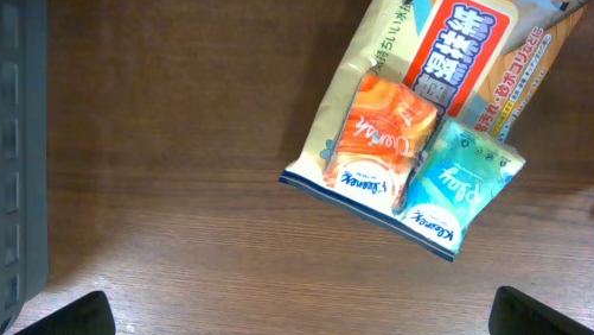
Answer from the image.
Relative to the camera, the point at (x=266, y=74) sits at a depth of 29.2 centimetres.
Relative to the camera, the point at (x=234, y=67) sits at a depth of 29.3 centimetres.
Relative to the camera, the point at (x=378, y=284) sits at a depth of 29.9 centimetres.
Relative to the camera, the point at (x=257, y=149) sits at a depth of 29.8 centimetres.
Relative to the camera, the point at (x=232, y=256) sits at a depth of 30.8 centimetres.
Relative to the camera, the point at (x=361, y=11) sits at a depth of 28.1 centimetres.
